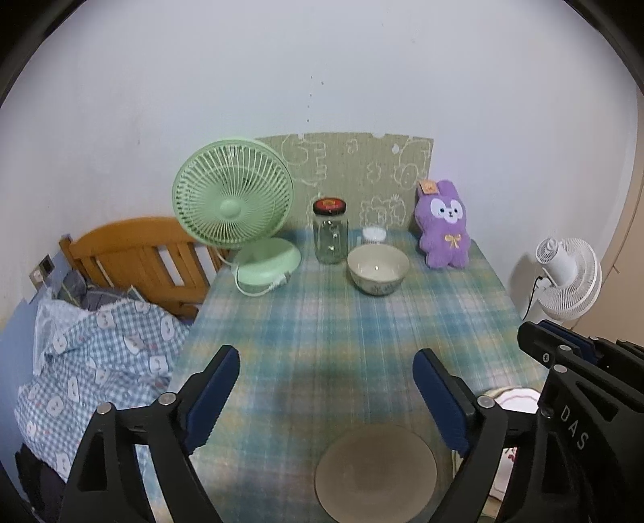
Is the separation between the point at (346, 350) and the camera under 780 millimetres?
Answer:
yes
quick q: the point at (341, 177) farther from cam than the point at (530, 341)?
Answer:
yes
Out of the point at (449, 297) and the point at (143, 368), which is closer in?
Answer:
the point at (449, 297)
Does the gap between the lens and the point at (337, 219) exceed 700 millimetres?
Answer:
no
